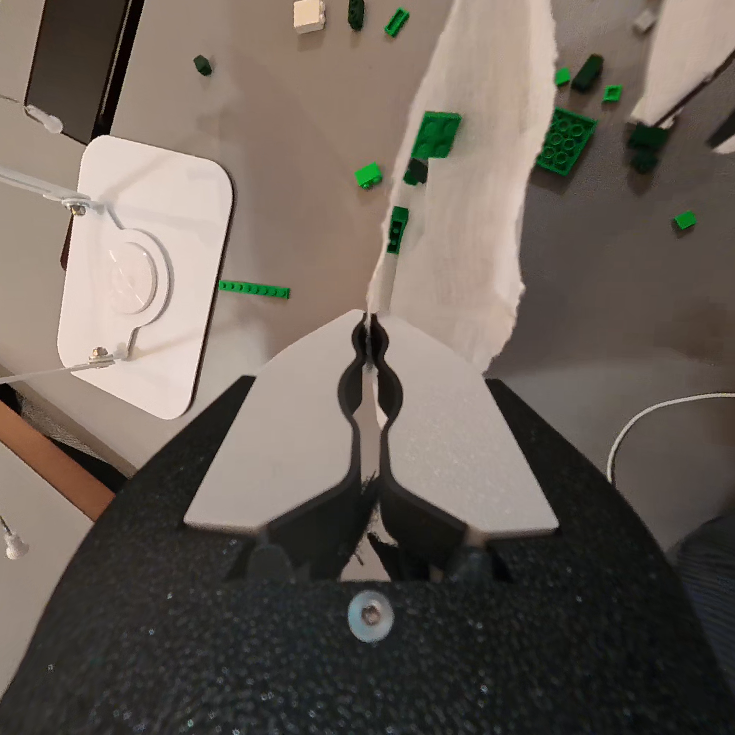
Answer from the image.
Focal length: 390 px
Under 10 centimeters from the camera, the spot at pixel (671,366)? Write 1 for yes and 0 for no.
0
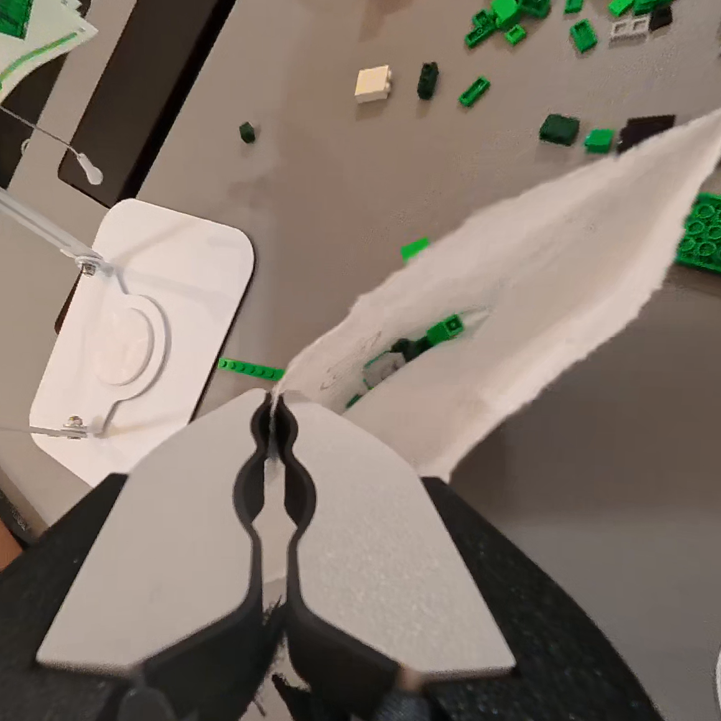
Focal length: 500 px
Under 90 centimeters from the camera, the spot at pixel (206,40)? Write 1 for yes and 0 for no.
1
